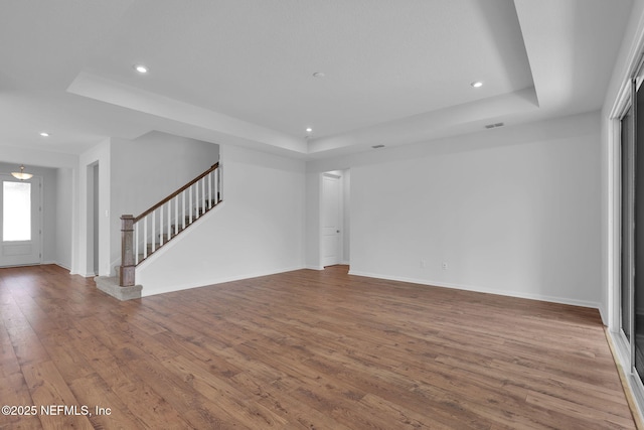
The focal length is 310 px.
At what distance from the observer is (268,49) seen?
10.3 ft

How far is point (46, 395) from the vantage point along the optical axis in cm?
211

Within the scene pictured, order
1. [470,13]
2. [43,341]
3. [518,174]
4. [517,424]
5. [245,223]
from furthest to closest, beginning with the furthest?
1. [245,223]
2. [518,174]
3. [43,341]
4. [470,13]
5. [517,424]

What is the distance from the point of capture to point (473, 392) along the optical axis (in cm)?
215

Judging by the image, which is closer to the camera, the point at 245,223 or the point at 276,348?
the point at 276,348

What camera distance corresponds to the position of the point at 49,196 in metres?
8.66

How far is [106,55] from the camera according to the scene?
10.4 ft

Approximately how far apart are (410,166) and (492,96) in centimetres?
194

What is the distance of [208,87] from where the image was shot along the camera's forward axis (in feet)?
13.1

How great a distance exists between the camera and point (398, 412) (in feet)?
6.31

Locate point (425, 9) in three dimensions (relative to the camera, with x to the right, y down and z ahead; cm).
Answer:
(83, -165, 252)

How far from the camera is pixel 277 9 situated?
2512 millimetres

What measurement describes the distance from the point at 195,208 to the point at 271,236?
5.49 feet

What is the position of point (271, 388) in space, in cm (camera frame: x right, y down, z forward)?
(-36, 122, 221)

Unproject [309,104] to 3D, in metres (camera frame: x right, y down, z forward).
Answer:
(-0.19, -1.63, 4.62)

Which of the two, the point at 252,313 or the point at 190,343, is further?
the point at 252,313

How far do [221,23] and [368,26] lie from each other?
1270 millimetres

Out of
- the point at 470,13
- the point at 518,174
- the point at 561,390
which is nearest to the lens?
the point at 561,390

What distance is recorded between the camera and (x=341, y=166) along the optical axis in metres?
7.10

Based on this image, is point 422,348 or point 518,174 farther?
point 518,174

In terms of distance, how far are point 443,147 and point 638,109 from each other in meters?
3.23

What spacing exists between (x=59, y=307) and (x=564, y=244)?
7.05 meters

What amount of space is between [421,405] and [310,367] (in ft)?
2.93
